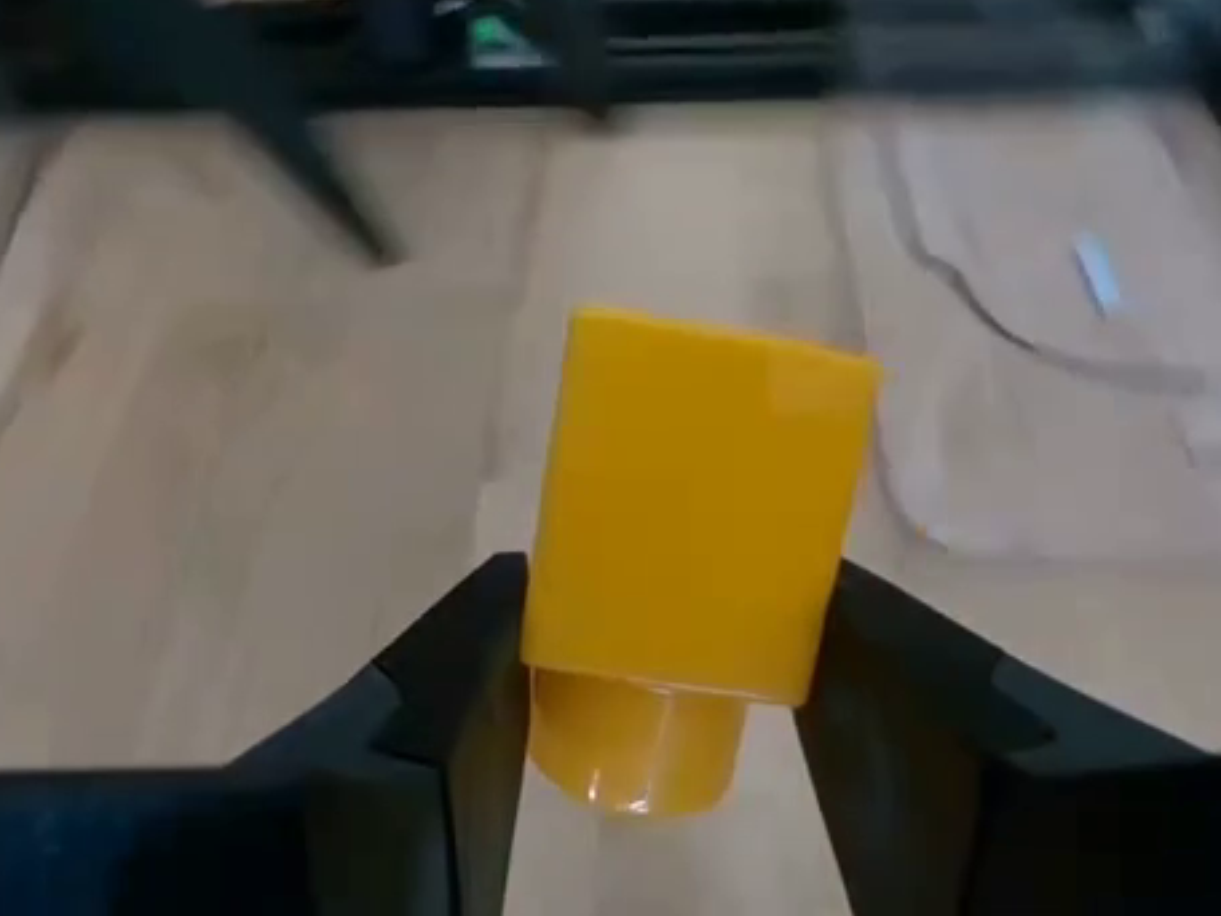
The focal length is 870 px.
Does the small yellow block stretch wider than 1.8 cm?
Yes
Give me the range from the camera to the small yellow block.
8.6 cm
